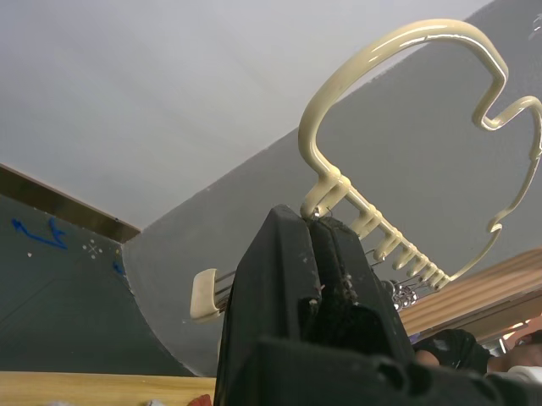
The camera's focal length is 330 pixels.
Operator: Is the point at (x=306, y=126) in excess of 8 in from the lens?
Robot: No.
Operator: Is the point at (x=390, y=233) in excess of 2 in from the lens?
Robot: Yes.
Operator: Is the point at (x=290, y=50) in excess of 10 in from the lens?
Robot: Yes.
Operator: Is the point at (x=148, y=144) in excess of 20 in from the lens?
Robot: Yes.
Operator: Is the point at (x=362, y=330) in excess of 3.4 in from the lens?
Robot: No.
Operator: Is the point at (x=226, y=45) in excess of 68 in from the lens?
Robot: No.
